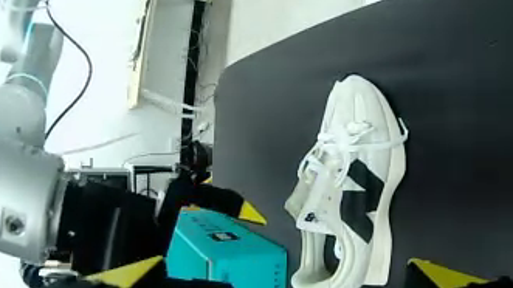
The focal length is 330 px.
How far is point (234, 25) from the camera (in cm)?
268.4
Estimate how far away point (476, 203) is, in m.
0.305
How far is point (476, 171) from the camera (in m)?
0.307
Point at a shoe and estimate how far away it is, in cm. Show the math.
Position in the image: (352, 172)
Endpoints: (300, 180), (392, 195)
Span in pixels = √((392 - 300)² + (195 - 180)²) = 93 px
Actual span ≈ 11.6 cm
Depth = focal length · actual span / span in pixels = 330 · 11.6 / 93 = 41.2 cm
